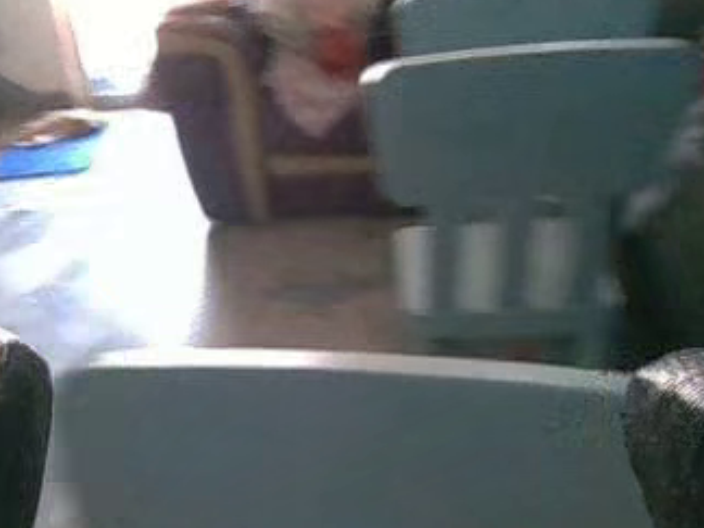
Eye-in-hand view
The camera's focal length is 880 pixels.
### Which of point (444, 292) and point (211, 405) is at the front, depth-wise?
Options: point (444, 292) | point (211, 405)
point (211, 405)

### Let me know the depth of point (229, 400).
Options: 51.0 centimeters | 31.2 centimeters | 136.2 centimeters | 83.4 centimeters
51.0 centimeters

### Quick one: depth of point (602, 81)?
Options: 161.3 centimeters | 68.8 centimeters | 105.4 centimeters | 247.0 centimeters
105.4 centimeters

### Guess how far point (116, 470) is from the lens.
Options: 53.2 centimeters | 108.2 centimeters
53.2 centimeters

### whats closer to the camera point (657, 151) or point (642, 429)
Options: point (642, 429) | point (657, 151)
point (642, 429)

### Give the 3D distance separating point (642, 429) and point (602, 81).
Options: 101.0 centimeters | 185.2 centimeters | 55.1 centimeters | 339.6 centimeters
101.0 centimeters

